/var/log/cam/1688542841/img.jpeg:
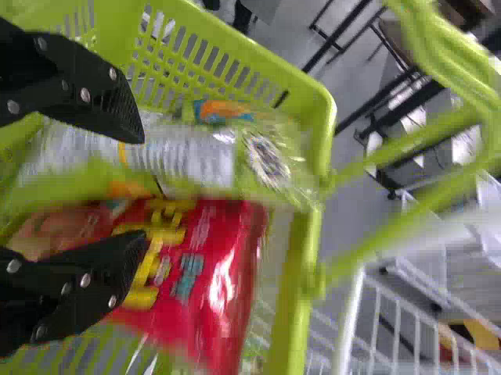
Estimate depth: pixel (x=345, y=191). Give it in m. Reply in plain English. Measured from the camera, pixel (x=345, y=191) is 1.752 m away.
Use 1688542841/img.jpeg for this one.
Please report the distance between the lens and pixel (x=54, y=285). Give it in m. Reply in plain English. Looking through the camera, pixel (x=54, y=285) is about 0.109 m away.
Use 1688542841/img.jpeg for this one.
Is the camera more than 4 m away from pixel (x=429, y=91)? No
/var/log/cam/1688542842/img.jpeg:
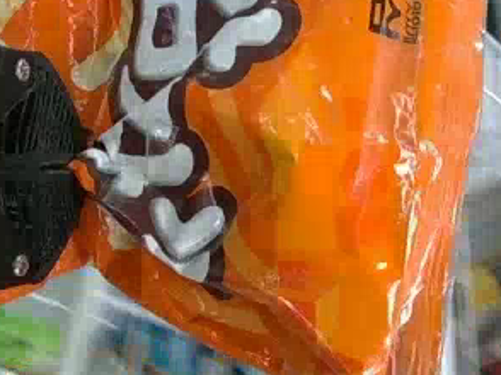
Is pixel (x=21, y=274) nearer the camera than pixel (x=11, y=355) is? Yes
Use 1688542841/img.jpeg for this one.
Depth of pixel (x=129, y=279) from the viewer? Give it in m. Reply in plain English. Along the camera's viewing axis, pixel (x=129, y=279) is 0.148 m out.
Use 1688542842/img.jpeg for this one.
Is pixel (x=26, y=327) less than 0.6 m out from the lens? No
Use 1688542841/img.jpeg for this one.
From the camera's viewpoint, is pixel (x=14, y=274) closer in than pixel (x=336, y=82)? Yes
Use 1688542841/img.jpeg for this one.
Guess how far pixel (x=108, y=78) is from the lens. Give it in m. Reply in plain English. From where the picture was taken, pixel (x=108, y=78) is about 0.135 m away.
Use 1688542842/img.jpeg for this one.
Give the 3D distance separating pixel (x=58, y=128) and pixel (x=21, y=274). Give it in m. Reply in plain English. Between pixel (x=58, y=128) and pixel (x=21, y=274), the distance is 0.034 m.
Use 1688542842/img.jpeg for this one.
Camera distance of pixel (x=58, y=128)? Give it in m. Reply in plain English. Pixel (x=58, y=128) sits 0.160 m from the camera.
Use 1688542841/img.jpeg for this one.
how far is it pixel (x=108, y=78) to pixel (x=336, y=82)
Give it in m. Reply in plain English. The 3D distance between pixel (x=108, y=78) and pixel (x=336, y=82) comes to 2.239 m.
